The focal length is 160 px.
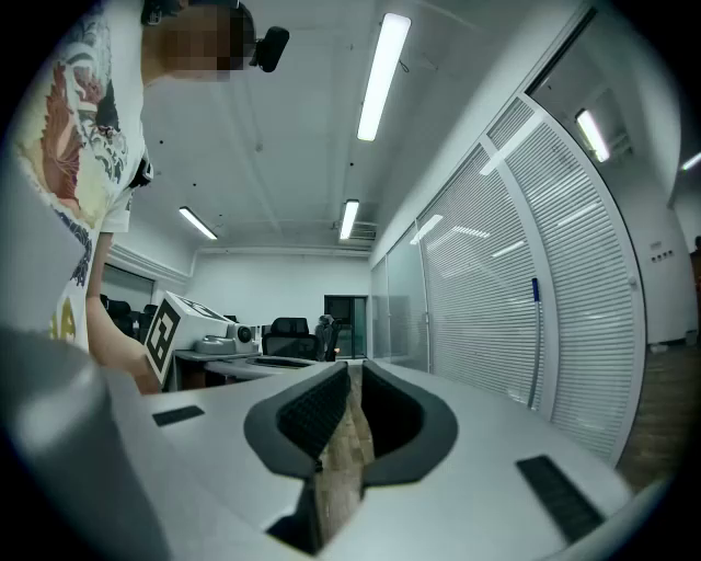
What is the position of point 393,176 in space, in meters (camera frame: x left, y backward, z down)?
(-0.723, -2.730, -1.901)

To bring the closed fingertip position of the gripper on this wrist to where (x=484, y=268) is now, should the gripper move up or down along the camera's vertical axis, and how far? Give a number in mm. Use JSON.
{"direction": "up", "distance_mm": 133}

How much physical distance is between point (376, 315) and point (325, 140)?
3529mm

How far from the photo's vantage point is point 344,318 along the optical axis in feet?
14.611

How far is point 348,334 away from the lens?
4.421 meters

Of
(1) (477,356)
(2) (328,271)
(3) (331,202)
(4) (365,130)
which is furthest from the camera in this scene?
(2) (328,271)

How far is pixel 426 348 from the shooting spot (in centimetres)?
173.9

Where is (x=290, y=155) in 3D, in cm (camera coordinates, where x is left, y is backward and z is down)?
(104.7, -223.7, -204.7)

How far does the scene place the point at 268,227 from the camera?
12.962ft

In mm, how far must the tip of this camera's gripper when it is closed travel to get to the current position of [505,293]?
1257

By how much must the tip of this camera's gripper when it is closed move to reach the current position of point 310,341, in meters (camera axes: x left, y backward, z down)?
(0.398, -1.331, 0.513)

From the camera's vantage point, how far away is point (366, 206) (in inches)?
145.79

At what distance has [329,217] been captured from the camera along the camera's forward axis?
3943 millimetres

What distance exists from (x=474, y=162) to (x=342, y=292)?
3848 mm

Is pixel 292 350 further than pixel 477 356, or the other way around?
pixel 292 350

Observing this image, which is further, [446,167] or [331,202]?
[331,202]

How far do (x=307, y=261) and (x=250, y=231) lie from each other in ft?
5.911

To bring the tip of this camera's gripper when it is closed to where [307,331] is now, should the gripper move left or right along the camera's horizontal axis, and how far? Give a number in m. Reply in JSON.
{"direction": "left", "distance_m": 0.431}

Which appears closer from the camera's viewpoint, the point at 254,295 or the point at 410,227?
the point at 410,227

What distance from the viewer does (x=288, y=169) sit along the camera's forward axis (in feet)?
8.207

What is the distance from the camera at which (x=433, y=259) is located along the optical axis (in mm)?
1730

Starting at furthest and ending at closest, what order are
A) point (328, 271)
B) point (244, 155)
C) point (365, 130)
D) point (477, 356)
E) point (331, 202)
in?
1. point (328, 271)
2. point (331, 202)
3. point (244, 155)
4. point (365, 130)
5. point (477, 356)

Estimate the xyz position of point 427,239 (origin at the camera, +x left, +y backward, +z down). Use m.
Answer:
(-0.866, -1.838, -0.478)

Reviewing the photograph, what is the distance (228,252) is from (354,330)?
13.384 feet

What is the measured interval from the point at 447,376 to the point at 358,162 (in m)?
3.334

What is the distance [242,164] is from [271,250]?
2226 millimetres

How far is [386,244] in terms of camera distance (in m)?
3.227
